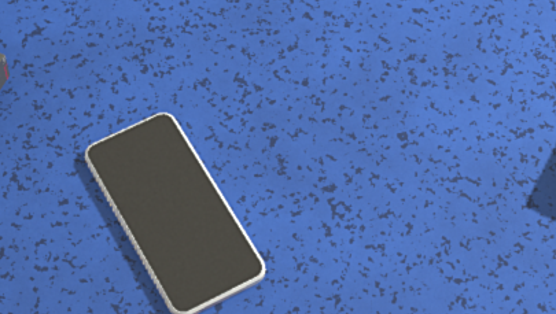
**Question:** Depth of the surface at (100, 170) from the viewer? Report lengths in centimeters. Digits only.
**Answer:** 84.5

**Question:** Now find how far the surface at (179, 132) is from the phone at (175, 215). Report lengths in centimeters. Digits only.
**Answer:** 6.4

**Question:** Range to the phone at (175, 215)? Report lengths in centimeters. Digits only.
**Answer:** 83.1

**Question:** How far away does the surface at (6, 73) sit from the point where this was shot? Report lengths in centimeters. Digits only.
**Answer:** 87.8

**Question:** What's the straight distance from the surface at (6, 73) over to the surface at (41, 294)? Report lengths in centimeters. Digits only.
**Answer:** 16.7

